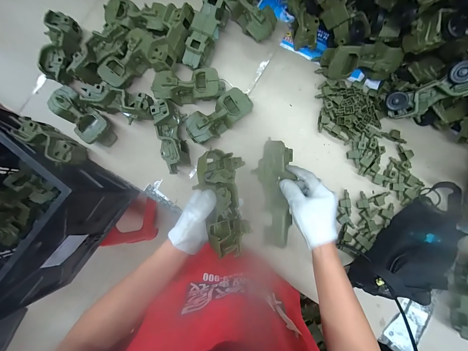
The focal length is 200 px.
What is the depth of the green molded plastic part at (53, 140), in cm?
54.1
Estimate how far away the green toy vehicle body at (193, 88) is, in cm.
55.4
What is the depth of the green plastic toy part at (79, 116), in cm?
54.7
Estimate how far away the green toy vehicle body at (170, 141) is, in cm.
53.3
